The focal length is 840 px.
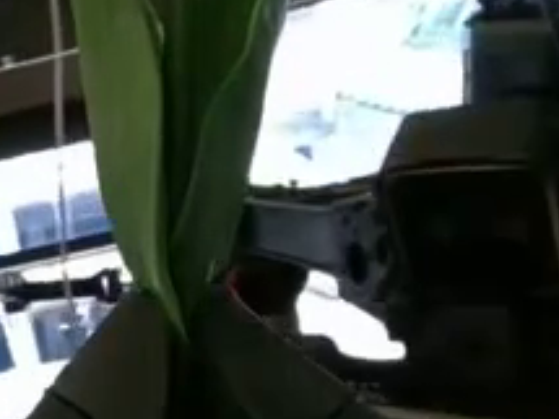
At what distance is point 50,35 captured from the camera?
3.21m

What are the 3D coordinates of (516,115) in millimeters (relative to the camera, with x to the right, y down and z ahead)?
(65, -27, 255)

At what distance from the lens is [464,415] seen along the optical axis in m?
0.25

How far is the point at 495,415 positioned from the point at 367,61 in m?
3.40

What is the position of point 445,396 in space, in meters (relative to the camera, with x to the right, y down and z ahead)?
(0.045, 0.052, 0.253)

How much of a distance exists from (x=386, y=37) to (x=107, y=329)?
11.787 ft

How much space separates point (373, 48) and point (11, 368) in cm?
194.8

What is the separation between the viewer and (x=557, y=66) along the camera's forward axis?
29.4cm

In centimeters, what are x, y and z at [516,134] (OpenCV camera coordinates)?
(6.3, -2.1, 24.7)

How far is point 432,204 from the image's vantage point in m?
0.25

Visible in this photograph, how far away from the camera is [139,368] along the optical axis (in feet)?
0.26

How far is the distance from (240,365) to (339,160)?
136.65 inches

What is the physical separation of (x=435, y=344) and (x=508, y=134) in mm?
63

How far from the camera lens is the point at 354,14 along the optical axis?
11.750 ft

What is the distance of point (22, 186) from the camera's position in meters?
3.28

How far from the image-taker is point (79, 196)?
3288 mm

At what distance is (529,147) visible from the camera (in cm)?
24.1
